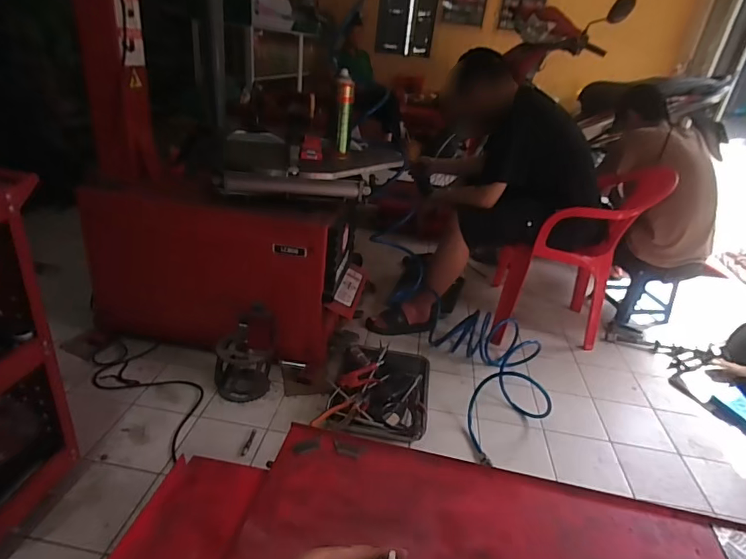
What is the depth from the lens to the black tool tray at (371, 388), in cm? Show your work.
Opposite edges: (316, 417), (421, 437)
Physical span across the line of sight ≈ 33.2 cm
Span in pixels = √((421 - 316)² + (437 - 417)²) = 107 px
Focal length ≈ 450 px
Depth = focal length × physical span / span in pixels = 450 × 33.2 / 107 = 139.6 cm
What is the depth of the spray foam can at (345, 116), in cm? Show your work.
Opposite edges: (345, 68), (345, 155)
Physical span across the line of sight ≈ 23.0 cm
Span in pixels = 155 - 68 = 87 px
Depth = focal length × physical span / span in pixels = 450 × 23.0 / 87 = 119.0 cm
